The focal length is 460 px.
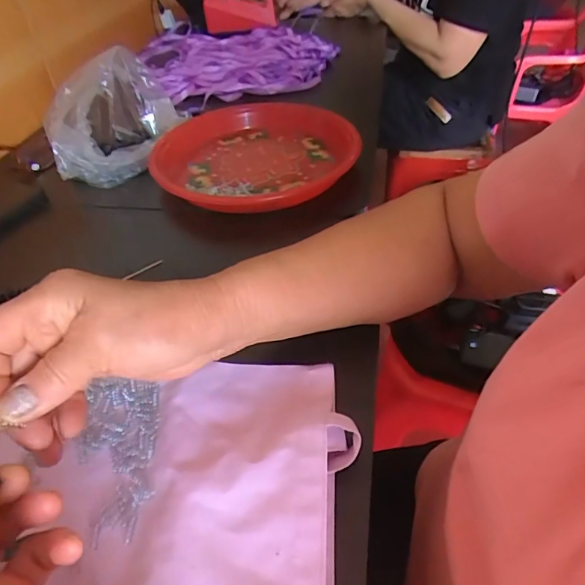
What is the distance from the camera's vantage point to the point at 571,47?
1879 mm

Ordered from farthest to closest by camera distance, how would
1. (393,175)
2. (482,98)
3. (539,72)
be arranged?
1. (539,72)
2. (393,175)
3. (482,98)

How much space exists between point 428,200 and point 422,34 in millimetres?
747

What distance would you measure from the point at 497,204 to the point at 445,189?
0.246 ft

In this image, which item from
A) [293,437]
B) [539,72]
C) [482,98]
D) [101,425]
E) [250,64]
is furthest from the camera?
[539,72]

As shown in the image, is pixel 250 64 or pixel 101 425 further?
pixel 250 64

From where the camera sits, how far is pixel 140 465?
0.283 meters

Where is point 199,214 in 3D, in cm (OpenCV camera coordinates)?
(-10.1, -8.5, 49.9)

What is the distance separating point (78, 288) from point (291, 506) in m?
0.155

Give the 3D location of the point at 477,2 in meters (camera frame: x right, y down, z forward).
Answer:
(0.357, -0.560, 0.891)

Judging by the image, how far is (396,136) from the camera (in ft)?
3.837

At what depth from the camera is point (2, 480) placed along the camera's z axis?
0.213 metres

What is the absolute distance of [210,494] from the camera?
0.823 feet

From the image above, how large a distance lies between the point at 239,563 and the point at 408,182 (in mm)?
1127

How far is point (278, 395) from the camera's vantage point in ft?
1.022

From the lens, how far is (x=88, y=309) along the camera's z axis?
22.3 centimetres

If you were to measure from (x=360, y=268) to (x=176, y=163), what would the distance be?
1.067 ft

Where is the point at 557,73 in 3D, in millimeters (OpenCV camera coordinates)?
(976, -805, 1699)

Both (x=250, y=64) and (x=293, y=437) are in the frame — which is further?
(x=250, y=64)

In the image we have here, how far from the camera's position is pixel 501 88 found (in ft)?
3.410

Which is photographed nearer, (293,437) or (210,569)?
(210,569)

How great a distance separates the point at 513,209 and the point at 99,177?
44.9cm

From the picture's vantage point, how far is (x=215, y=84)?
2.346 ft
